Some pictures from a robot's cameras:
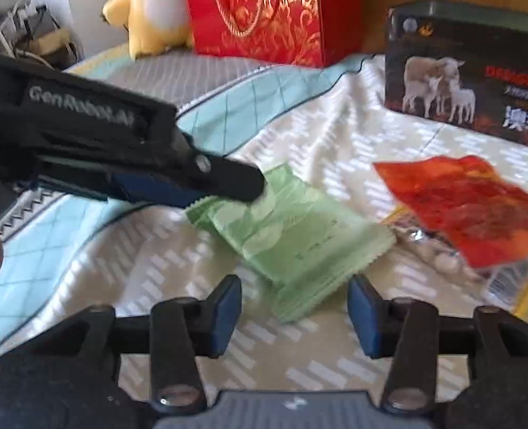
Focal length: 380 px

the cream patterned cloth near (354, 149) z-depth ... 252 mm
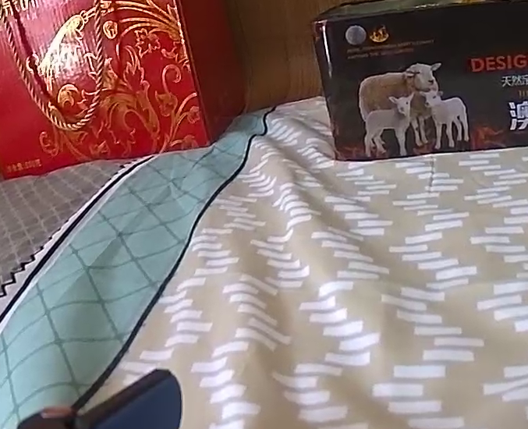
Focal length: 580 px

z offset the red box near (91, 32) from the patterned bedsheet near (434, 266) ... 189 mm
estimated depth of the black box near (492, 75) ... 287 mm
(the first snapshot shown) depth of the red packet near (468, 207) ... 151 mm
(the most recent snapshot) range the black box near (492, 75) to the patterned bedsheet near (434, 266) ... 131 mm
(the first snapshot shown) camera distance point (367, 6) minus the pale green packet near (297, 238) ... 240 mm
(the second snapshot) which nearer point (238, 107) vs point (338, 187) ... point (338, 187)
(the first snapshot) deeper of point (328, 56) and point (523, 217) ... point (328, 56)
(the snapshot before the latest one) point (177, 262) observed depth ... 196 mm
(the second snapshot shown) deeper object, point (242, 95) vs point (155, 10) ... point (242, 95)
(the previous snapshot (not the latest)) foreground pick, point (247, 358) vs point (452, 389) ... point (452, 389)
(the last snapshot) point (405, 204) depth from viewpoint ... 266 mm
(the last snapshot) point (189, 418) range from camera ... 176 mm
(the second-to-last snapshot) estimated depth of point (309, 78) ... 365 mm
